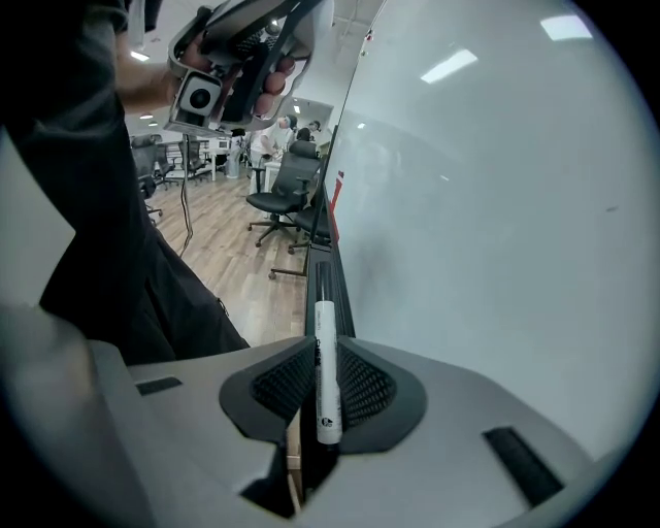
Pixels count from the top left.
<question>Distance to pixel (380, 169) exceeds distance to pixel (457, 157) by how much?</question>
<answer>Roughly 10.6 centimetres.</answer>
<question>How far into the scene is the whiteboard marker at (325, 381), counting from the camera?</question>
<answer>Roughly 9.9 centimetres.</answer>
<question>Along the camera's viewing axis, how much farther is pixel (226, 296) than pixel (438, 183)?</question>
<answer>Roughly 103.3 centimetres.</answer>
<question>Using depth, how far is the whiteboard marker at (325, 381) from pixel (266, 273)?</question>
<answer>Roughly 143.5 centimetres.</answer>
